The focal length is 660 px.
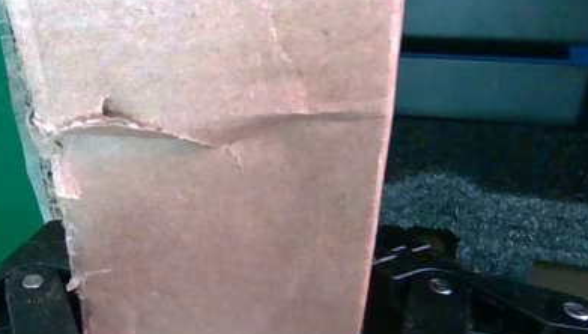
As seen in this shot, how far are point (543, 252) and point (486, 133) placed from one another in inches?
3.01

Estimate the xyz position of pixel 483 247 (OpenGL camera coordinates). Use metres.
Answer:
(0.100, -0.044, -0.384)

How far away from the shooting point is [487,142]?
407mm

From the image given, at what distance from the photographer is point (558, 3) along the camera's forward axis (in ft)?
1.344

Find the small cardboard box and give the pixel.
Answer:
(214,205)

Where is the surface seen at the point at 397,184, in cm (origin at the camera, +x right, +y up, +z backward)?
(5.4, -1.0, -37.9)

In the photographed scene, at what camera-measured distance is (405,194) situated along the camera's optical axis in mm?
383

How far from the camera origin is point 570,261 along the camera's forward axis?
1.249 ft

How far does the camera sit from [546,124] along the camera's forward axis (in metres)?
0.421

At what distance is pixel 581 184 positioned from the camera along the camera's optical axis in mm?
377

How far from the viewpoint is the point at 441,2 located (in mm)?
419

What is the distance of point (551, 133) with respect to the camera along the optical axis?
417 mm
